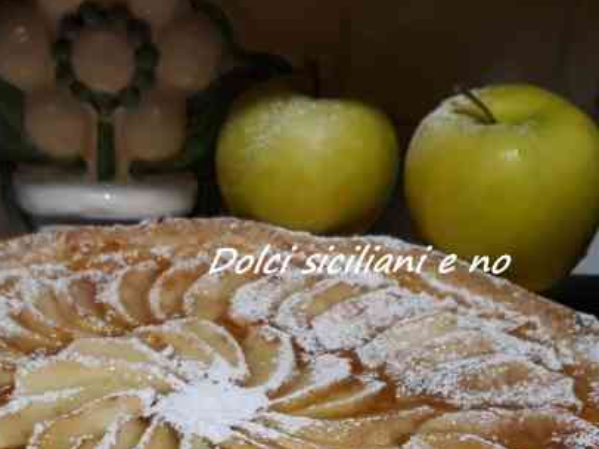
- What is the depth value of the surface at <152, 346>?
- 63.1cm
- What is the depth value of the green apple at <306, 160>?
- 70.3cm
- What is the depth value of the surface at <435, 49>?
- 77.6cm
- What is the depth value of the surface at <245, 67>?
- 75.3cm
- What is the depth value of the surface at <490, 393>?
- 60.4cm
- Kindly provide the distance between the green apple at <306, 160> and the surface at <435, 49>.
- 11.7cm
